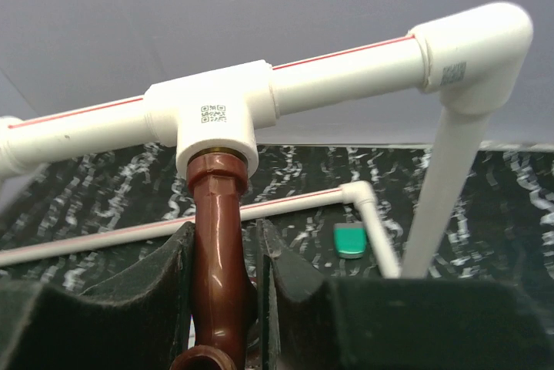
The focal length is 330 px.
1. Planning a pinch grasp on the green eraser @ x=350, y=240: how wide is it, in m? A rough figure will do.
Around 0.05 m
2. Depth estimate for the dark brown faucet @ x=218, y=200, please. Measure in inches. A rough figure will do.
Around 5 in
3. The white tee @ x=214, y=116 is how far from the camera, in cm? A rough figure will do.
Around 15 cm
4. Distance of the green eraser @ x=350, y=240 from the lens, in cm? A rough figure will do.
Around 50 cm
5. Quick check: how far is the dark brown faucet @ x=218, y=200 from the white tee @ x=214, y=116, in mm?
Around 40 mm
